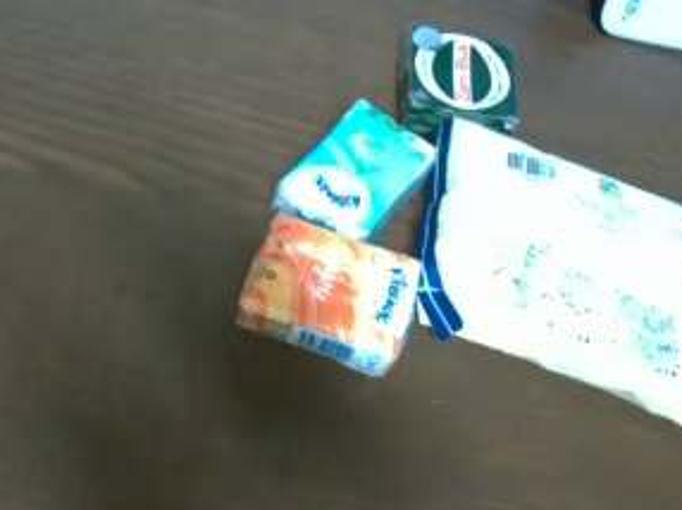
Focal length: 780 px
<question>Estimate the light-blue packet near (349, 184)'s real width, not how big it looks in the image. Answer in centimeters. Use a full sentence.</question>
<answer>To grasp the light-blue packet near (349, 184), the gripper must open about 5 cm.</answer>
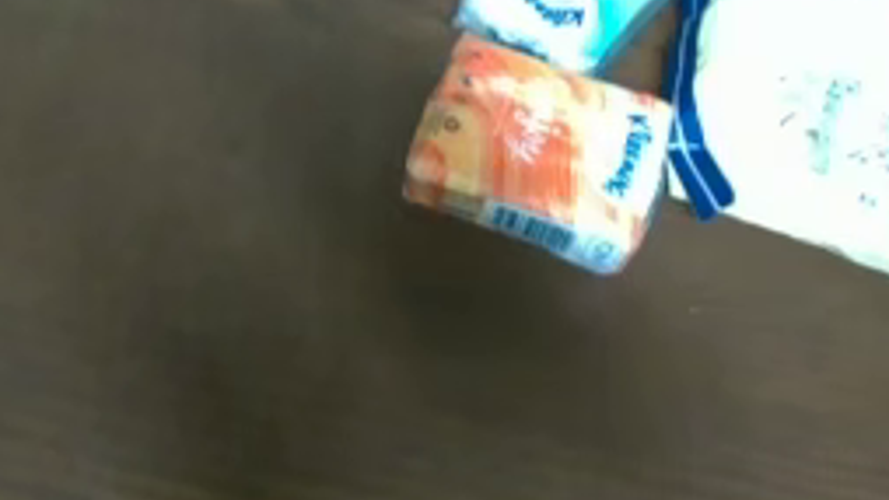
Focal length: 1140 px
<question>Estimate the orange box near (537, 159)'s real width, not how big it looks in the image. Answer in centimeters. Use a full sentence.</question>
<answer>To grasp the orange box near (537, 159), the gripper must open about 8 cm.</answer>
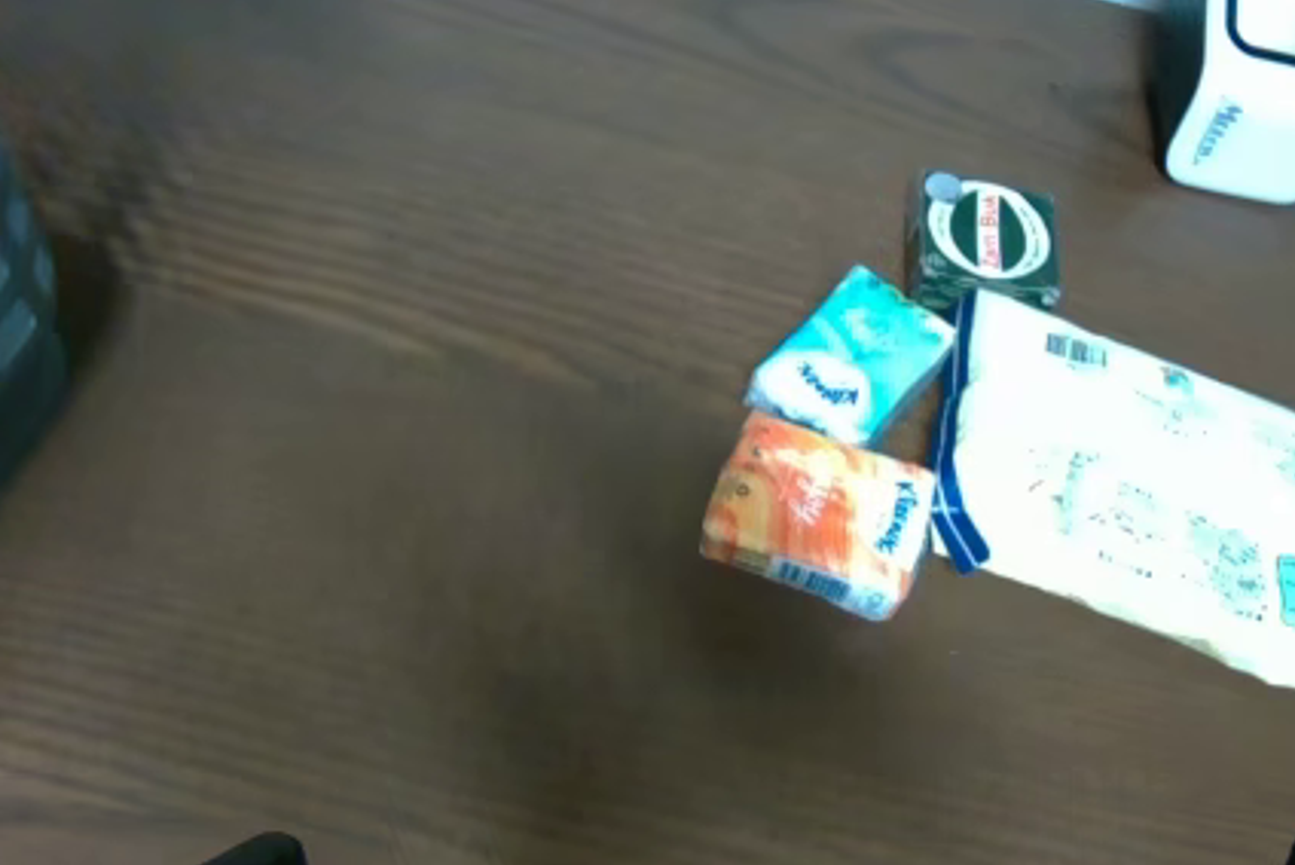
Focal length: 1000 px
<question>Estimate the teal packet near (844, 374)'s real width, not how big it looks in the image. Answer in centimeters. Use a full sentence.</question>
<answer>To grasp the teal packet near (844, 374), the gripper must open about 5 cm.</answer>
